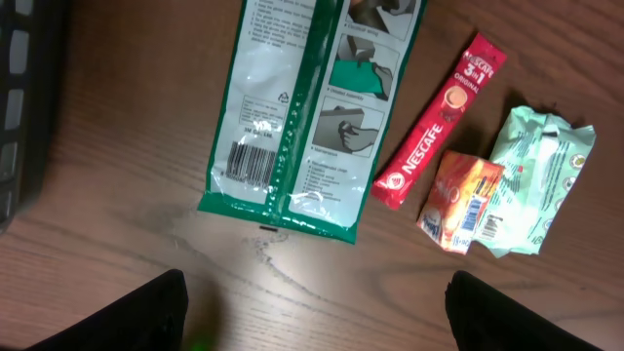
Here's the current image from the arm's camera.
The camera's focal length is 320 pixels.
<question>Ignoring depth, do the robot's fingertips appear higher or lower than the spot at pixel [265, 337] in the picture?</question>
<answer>higher</answer>
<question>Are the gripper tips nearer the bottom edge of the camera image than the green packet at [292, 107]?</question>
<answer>yes</answer>
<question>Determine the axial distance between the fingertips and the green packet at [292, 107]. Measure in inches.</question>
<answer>approx. 6.9 in</answer>
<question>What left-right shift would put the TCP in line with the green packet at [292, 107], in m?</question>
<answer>left 0.017 m</answer>
